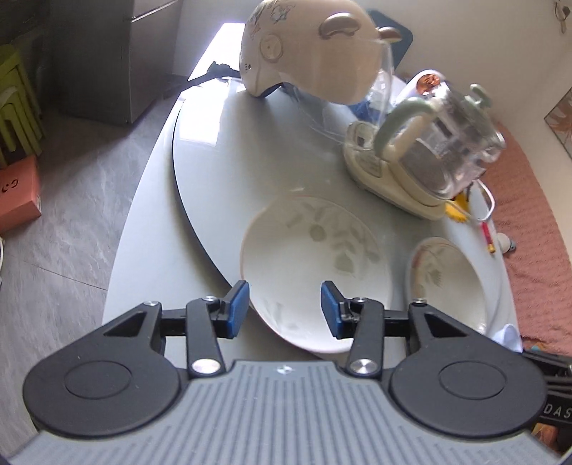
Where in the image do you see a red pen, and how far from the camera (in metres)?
(487,233), 0.548 metres

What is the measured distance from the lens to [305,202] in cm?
34.2

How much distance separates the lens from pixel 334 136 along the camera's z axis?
482 mm

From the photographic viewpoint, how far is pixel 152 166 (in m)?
0.34

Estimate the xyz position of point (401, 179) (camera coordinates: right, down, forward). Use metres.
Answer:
(0.192, -0.077, 0.420)

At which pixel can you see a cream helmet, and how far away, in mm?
(311, 50), 336 mm

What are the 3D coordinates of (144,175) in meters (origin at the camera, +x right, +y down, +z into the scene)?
(-0.195, -0.070, 0.334)

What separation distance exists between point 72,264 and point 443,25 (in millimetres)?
2350

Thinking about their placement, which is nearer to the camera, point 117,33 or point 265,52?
point 265,52

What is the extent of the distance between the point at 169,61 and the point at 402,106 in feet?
5.24

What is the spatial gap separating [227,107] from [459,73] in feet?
5.88

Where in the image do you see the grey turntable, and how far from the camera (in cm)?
(229,157), 37.1 cm

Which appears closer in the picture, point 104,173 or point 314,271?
point 314,271

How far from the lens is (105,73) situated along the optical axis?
0.93m

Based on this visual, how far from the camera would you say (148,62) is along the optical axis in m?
1.08

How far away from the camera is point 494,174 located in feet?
4.74

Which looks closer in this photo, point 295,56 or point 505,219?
point 295,56

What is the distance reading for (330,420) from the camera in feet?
0.14

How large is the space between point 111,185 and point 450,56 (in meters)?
2.13

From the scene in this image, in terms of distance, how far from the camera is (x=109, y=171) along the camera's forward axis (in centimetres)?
113.2
